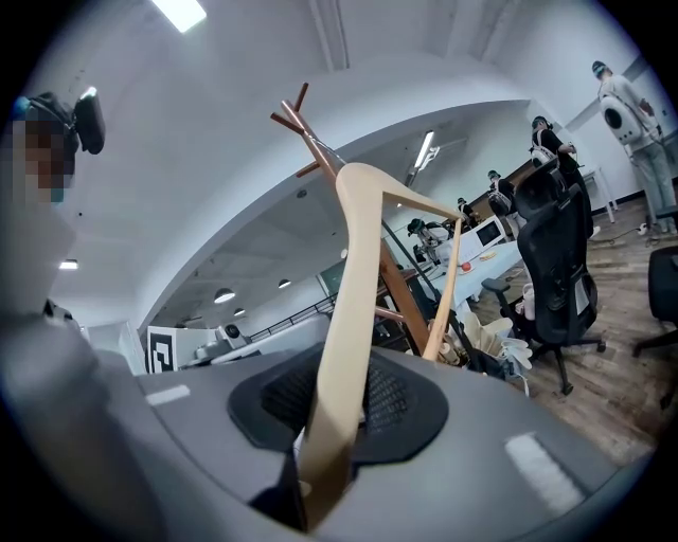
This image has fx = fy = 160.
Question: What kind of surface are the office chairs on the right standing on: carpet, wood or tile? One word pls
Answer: Wood

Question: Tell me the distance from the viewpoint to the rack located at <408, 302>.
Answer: I'd say 0.27 m.

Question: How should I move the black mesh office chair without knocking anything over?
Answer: Roll it slowly by its backrest, keeping it clear of the table and the items on the floor beside it.

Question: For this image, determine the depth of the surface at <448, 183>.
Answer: Close to 4.10 m.

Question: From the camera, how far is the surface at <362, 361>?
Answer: 0.09 m or so.

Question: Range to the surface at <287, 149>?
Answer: That's 1.21 m.

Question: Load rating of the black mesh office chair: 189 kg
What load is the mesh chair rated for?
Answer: The mesh chair is rated for 189 kg.

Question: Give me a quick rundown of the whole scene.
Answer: It's a wide fisheye view of a white-walled indoor workspace with a big arch and ceiling lights. A pale angular wooden piece fills the middle of the view, with a brown branched stand behind it. Several people wearing headgear are standing around the room, and there are black office chairs and a light blue table on the right.

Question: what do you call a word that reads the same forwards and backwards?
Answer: A palindrome

